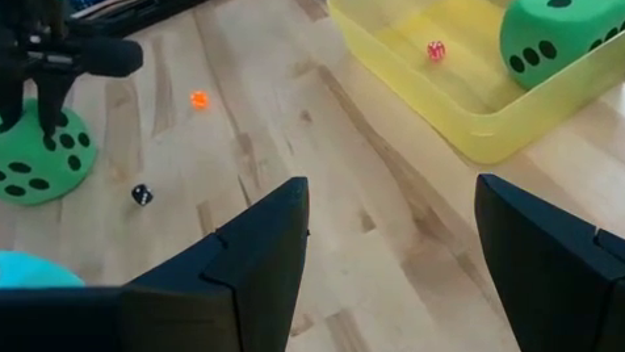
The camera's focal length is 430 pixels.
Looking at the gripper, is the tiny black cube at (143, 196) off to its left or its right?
left
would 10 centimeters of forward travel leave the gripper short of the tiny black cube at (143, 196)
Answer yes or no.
Yes
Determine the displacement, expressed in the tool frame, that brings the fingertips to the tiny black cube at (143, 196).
21.6 centimeters to the left, 14.4 centimeters down and 25.5 centimeters forward
